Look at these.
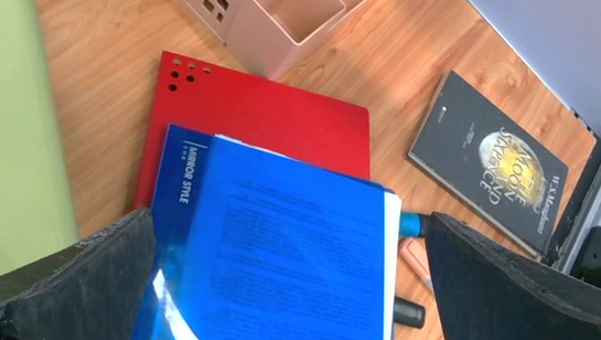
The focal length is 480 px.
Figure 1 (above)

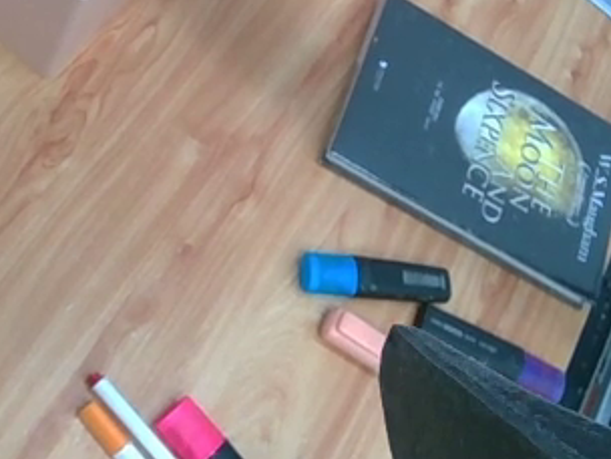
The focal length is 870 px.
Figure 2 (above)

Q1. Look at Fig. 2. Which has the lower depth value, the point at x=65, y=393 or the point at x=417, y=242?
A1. Checking the point at x=65, y=393 against the point at x=417, y=242, the one with less depth is the point at x=65, y=393.

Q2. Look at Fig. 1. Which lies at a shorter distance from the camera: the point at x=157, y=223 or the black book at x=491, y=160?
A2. Checking the point at x=157, y=223 against the black book at x=491, y=160, the one with less depth is the point at x=157, y=223.

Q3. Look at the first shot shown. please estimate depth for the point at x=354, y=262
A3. The distance between the lens and the point at x=354, y=262 is 0.470 m.

